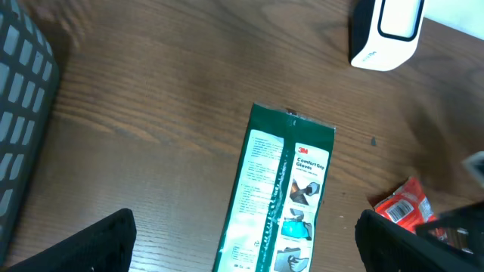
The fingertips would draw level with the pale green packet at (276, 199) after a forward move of 0.206 metres.
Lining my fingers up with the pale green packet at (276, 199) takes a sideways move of 0.047 metres right.
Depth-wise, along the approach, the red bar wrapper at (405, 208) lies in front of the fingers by 0.219 metres.
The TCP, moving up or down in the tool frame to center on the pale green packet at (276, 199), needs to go 0.164 metres down.
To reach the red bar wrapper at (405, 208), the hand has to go right.
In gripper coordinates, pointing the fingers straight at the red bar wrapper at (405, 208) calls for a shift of 0.251 metres right and 0.195 metres down.
